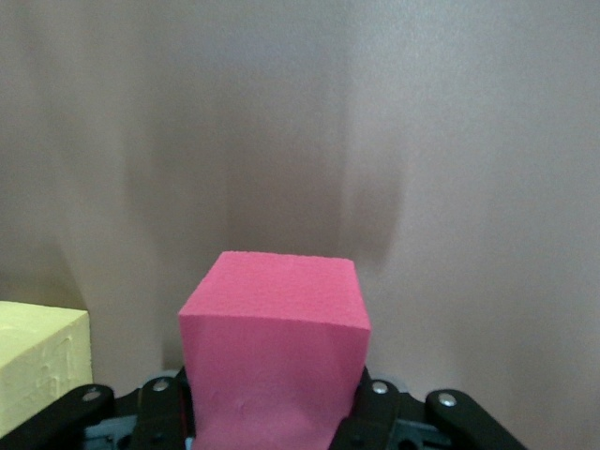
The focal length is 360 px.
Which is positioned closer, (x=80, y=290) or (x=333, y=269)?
(x=333, y=269)

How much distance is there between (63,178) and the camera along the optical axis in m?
0.204

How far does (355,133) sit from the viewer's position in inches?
7.23

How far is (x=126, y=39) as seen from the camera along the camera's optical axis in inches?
7.29

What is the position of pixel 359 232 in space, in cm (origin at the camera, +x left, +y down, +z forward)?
(-3.0, 0.2, 19.3)

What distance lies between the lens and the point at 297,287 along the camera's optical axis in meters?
0.130

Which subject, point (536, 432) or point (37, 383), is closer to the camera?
point (37, 383)

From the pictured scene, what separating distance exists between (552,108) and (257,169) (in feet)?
0.484

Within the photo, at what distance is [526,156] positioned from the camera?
178 mm

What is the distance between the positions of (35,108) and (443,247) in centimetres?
23.3

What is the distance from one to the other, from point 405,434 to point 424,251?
0.349 feet

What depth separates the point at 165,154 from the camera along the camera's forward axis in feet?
0.640

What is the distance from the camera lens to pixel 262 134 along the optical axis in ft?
0.618

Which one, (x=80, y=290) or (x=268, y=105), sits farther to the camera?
(x=80, y=290)

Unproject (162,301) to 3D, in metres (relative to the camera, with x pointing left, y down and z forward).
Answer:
(0.082, 0.043, 0.213)

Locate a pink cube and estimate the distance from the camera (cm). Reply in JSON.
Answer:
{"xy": [272, 362], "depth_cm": 11.2}

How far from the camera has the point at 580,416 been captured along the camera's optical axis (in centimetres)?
20.2
